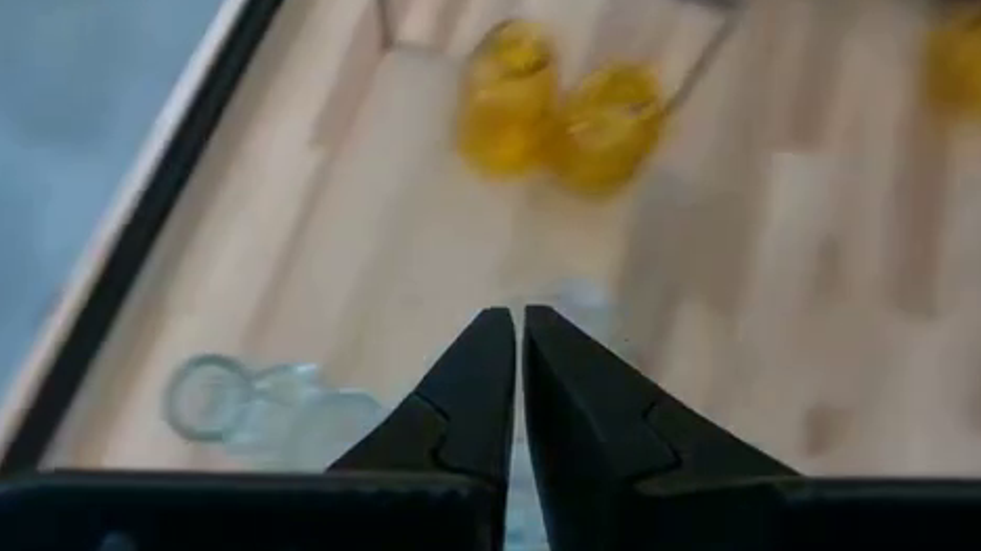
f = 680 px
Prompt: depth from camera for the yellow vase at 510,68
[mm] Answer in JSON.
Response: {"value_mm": 360}

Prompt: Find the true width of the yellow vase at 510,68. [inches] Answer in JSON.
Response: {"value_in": 2.0}

